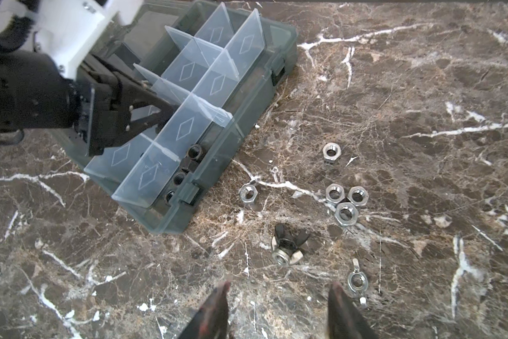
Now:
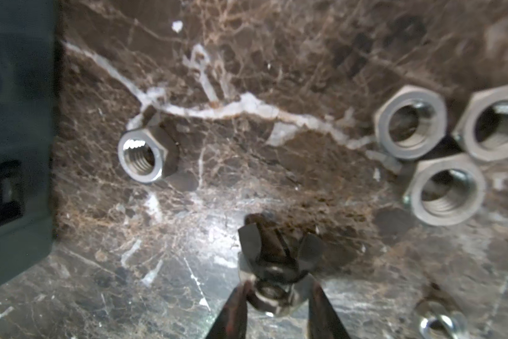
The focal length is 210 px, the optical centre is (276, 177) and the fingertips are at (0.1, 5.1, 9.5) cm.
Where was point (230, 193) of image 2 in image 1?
[274, 213]
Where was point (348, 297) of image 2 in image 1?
[317, 268]
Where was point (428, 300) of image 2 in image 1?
[352, 271]
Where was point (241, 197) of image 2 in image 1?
[278, 216]
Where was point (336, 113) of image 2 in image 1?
[315, 190]
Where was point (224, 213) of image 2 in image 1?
[269, 222]
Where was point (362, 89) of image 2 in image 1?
[323, 184]
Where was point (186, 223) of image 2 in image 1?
[252, 225]
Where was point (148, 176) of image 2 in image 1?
[248, 200]
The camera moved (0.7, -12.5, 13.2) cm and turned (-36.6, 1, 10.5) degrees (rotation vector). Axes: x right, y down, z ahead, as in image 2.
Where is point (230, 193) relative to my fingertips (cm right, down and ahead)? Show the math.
Match in image 1: (274, 213)
Lens distortion: small
Corrected for the turn = (274, 213) rotated by (36.6, -1, -10.5) degrees = (264, 72)
Disparity in y = 72 - 193 = -121 px
Pixels from centre = 72 - 177 = -105 px
Depth = (focal length * move down - pixels from centre * move ahead) / disparity = (210 * (-12.5) - (-105) * 13.2) / (-121) = (-2625 - (-1386)) / (-121) = -1239 / (-121) = 10.2 cm
Right of the camera = (x - centre x) * depth / focal length = (230 - 276) * 10.2 / 210 = -2.2 cm
Down from the camera = (y - centre y) * depth / focal length = (193 - 177) * 10.2 / 210 = 0.8 cm
Offset = (right, down, depth) - fingertips = (-2.2, 0.8, 10.2) - (0.1, 5.1, 9.5) = (-2.3, -4.3, 0.7) cm
Between the fingers? no
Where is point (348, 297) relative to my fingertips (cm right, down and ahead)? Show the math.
Match in image 1: (317, 268)
Lens distortion: small
Corrected for the turn = (317, 268) rotated by (36.6, -1, -10.5) degrees = (314, 120)
Disparity in y = 120 - 297 = -177 px
Pixels from centre = 120 - 177 = -57 px
Depth = (focal length * move down - pixels from centre * move ahead) / disparity = (210 * (-12.5) - (-57) * 13.2) / (-177) = (-2625 - (-752.4)) / (-177) = -1872.6 / (-177) = 10.6 cm
Right of the camera: about 3.6 cm
Down from the camera: about 5.7 cm
Offset = (right, down, depth) - fingertips = (3.6, 5.7, 10.6) - (0.1, 5.1, 9.5) = (3.5, 0.6, 1.1) cm
Between the fingers? maybe
